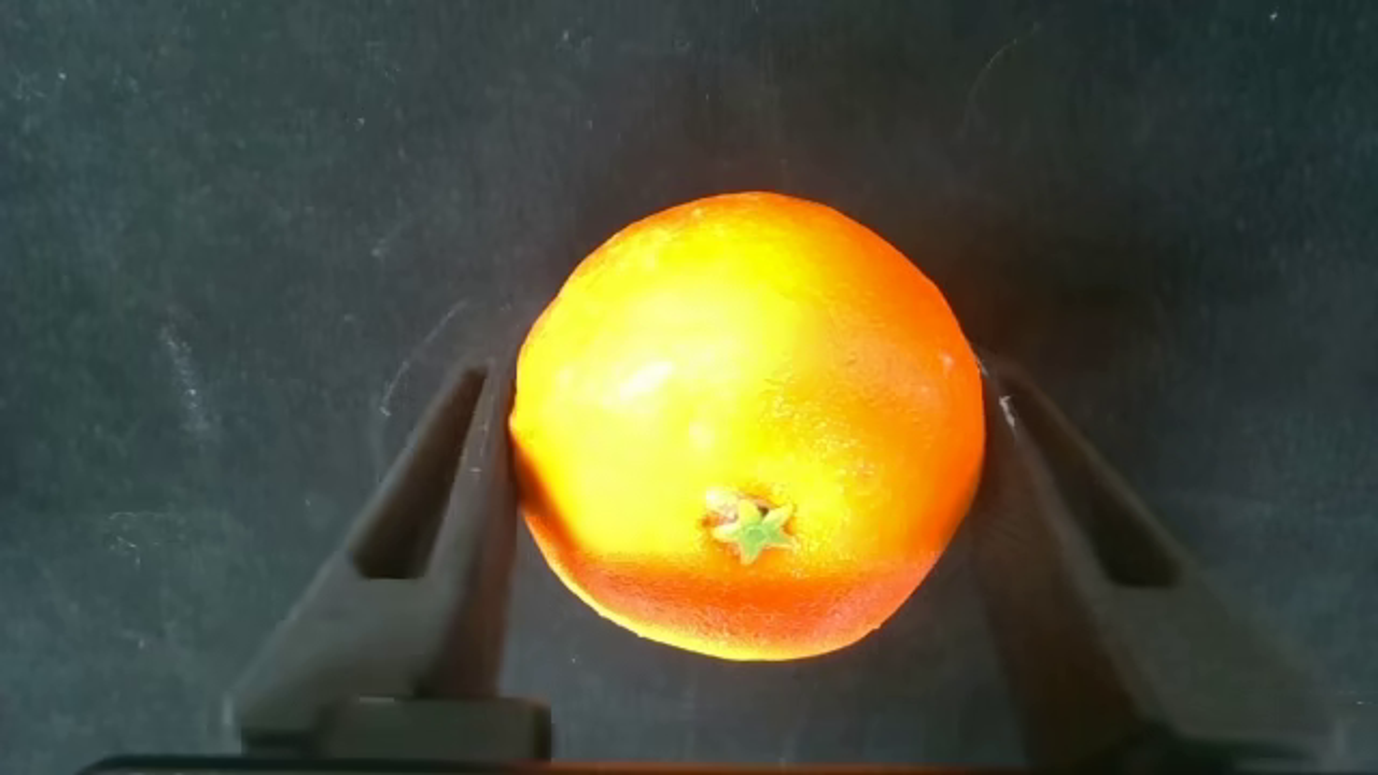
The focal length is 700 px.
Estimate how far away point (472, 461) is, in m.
0.094
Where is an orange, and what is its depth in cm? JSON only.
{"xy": [748, 427], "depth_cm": 8.7}
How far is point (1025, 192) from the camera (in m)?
0.118
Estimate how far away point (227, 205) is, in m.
0.126
